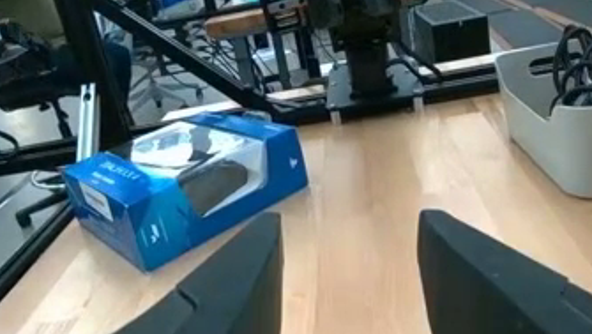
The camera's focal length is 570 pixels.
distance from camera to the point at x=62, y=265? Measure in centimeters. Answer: 53.4
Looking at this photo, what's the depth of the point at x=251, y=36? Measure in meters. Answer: 2.217
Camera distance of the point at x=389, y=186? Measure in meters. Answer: 0.545
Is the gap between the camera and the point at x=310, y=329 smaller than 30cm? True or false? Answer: false
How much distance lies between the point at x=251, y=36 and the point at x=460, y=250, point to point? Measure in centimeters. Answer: 220.1
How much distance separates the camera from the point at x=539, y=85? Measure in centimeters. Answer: 59.6
